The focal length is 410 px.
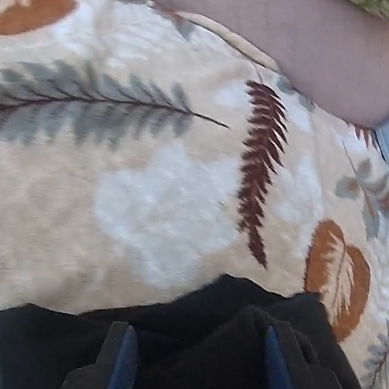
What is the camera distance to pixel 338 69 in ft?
1.637

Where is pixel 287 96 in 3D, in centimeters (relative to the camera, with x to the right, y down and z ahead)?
(10.9, -11.7, 46.6)

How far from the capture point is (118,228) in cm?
21.6

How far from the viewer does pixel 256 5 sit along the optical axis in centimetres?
40.7

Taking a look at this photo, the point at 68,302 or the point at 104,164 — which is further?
the point at 104,164

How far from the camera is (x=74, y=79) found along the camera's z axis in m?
0.241

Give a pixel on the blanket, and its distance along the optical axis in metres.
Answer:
(45, 177), 0.198 metres

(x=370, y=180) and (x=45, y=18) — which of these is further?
(x=370, y=180)

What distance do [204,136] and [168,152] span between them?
46 millimetres

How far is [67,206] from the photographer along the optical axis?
201 mm

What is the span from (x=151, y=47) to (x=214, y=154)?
0.353 feet

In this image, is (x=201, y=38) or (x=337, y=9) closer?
(x=201, y=38)

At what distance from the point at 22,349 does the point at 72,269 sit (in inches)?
2.04

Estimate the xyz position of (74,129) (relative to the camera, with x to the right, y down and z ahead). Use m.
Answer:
(-0.068, -0.038, 0.225)

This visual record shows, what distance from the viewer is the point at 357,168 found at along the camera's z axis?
1.667 feet

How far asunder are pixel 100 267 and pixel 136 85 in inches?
5.56

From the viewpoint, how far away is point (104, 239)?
20.7 centimetres

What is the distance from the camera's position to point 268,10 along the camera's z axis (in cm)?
41.5
